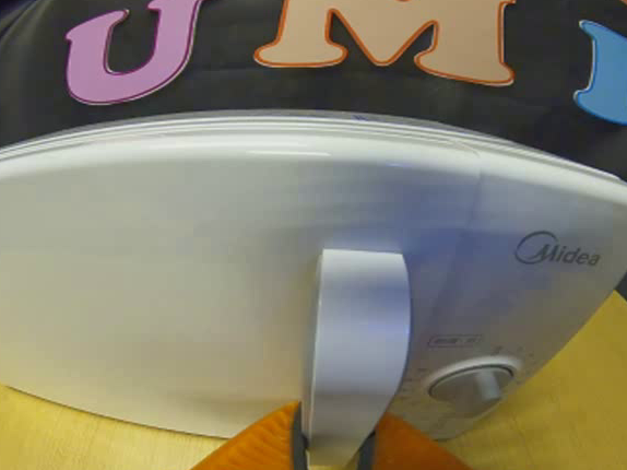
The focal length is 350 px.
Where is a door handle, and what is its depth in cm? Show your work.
Pixel: (355, 347)
Opposite edges: (311, 353), (405, 364)
Size in pixels = √((405 - 311)² + (364 - 353)²) = 95 px
Real size ≈ 2.4 cm
Distance = focal length · real size / size in pixels = 350 · 2.4 / 95 = 8.8 cm
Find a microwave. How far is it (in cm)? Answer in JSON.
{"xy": [158, 259], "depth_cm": 10.2}
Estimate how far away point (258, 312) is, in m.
0.117
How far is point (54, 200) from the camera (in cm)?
8.6
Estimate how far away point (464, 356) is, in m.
0.145
